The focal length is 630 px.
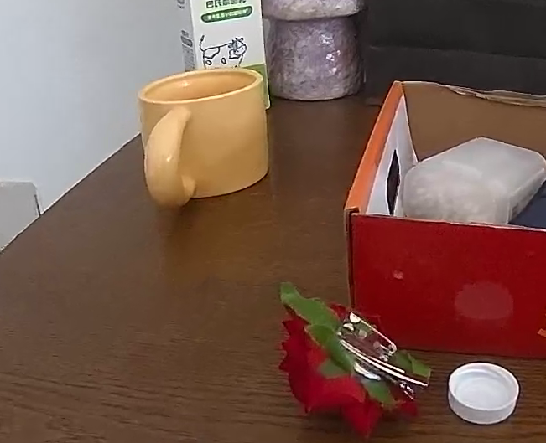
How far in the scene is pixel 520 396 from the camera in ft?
0.821

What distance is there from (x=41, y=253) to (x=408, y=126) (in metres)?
0.283

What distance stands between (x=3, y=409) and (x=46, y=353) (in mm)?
43

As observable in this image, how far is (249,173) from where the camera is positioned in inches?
18.69

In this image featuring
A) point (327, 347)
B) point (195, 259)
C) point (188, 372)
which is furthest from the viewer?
point (195, 259)

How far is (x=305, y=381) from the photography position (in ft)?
0.757

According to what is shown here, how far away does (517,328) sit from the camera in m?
0.262

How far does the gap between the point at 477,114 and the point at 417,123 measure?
46 millimetres

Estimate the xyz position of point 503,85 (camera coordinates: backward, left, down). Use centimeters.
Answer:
(-59.6, -22.7, -14.4)

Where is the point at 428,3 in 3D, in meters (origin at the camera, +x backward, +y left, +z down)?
(-0.591, -0.146, -0.224)

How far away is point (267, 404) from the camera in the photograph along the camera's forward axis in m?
0.265

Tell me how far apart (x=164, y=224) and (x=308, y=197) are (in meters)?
0.104

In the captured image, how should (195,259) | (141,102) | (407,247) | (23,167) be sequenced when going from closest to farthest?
(407,247) < (195,259) < (141,102) < (23,167)

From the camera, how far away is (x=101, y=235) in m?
0.433

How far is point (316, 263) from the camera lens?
367 millimetres

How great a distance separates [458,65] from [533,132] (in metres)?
0.191

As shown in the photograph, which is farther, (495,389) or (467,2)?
(467,2)

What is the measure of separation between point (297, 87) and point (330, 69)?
4.1 centimetres

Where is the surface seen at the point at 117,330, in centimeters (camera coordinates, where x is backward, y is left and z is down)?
(-32.8, 8.5, 5.6)

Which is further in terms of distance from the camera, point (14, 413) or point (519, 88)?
point (519, 88)

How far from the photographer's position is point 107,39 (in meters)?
0.832

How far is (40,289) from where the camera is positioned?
376 mm

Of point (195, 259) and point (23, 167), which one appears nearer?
point (195, 259)
